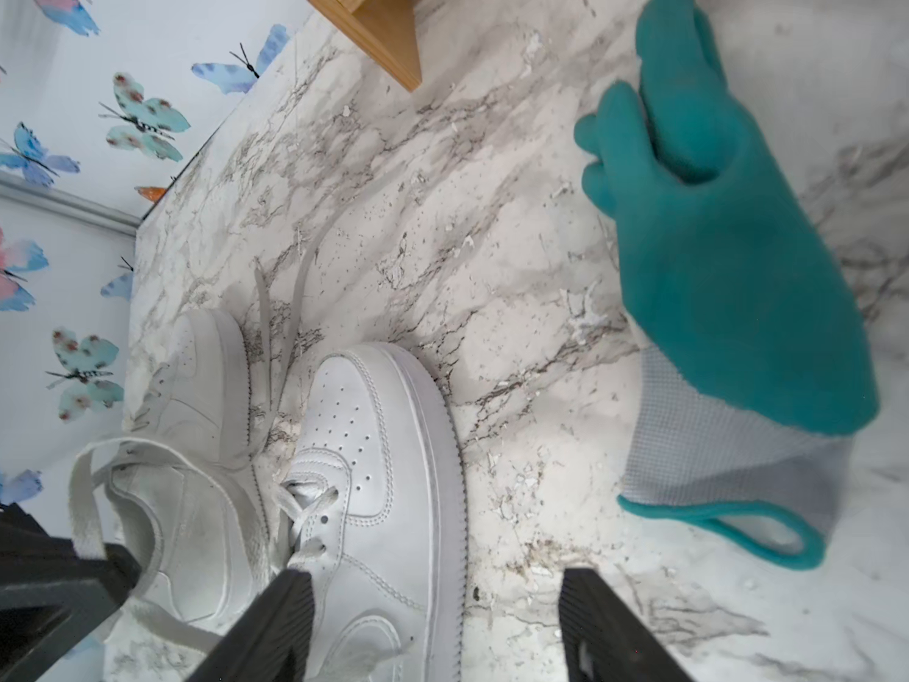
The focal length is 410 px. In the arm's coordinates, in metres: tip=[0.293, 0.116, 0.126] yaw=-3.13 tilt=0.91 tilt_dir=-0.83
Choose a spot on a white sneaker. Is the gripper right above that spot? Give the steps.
White sneaker: at (371, 499)
Where the gripper would land: (604, 519)
Gap right in the picture ≈ -0.098 m
Gap up in the picture ≈ 0.004 m
Picture right, in the arm's axes = (cos(yaw), sin(yaw)) = (cos(-3.13), sin(-3.13)) = (-1.000, -0.012)
Picture up, in the arm's axes = (-sin(yaw), cos(yaw)) = (0.012, -1.000)
Move = gap right * picture right + gap up * picture up = -0.098 * (-1.000, -0.012) + 0.004 * (0.012, -1.000) = (0.098, -0.003) m
New position = tip + move = (0.293, 0.116) + (0.098, -0.003) = (0.391, 0.113) m
Distance to move = sqrt(0.098^2 + (-0.003)^2) = 0.098 m
Lined up (within 0.02 m)? 0.098 >= 0.02, so no
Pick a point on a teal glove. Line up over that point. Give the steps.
Teal glove: at (737, 296)
Where the gripper would land: (604, 519)
Gap right in the picture ≈ 0.059 m
Gap up in the picture ≈ 0.081 m
Picture right, in the arm's axes = (cos(yaw), sin(yaw)) = (cos(-3.13), sin(-3.13)) = (-1.000, -0.012)
Picture up, in the arm's axes = (-sin(yaw), cos(yaw)) = (0.012, -1.000)
Move = gap right * picture right + gap up * picture up = 0.059 * (-1.000, -0.012) + 0.081 * (0.012, -1.000) = (-0.058, -0.082) m
New position = tip + move = (0.293, 0.116) + (-0.058, -0.082) = (0.235, 0.034) m
Distance to move = sqrt((-0.058)^2 + (-0.082)^2) = 0.100 m
Lined up to begin with (within 0.02 m)? 0.100 >= 0.02, so no
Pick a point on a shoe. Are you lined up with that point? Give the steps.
Shoe: at (180, 479)
Where the gripper would land: (604, 519)
Gap right in the picture ≈ -0.306 m
Gap up in the picture ≈ 0.001 m
Picture right, in the arm's axes = (cos(yaw), sin(yaw)) = (cos(-3.13), sin(-3.13)) = (-1.000, -0.012)
Picture up, in the arm's axes = (-sin(yaw), cos(yaw)) = (0.012, -1.000)
Move = gap right * picture right + gap up * picture up = -0.306 * (-1.000, -0.012) + 0.001 * (0.012, -1.000) = (0.306, 0.003) m
New position = tip + move = (0.293, 0.116) + (0.306, 0.003) = (0.599, 0.119) m
Distance to move = sqrt(0.306^2 + 0.003^2) = 0.306 m
Lined up (within 0.02 m)? 0.306 >= 0.02, so no
